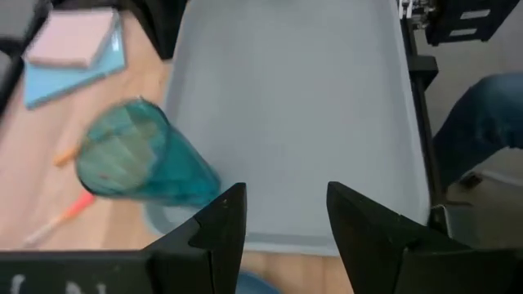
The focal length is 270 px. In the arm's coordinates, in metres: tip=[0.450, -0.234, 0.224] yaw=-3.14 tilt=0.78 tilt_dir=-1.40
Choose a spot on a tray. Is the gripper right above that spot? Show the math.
Tray: at (289, 105)
Spot straight below the gripper: (304, 240)
Offset right in the picture ≈ -0.010 m
Offset up in the picture ≈ 0.182 m
Picture right, in the arm's axes = (cos(yaw), sin(yaw)) = (cos(-3.14), sin(-3.14)) = (-1.000, -0.002)
Picture up, in the arm's axes = (-sin(yaw), cos(yaw)) = (0.002, -1.000)
Move = offset right × picture right + offset up × picture up = -0.010 × (-1.000, -0.002) + 0.182 × (0.002, -1.000) = (0.010, -0.182) m
Goal = tip + move = (0.450, -0.234) + (0.010, -0.182) = (0.460, -0.416) m
Length of the move = √(0.010² + (-0.182)²) = 0.182 m
Lined up (within 0.02 m)? 0.182 ≥ 0.02, so no
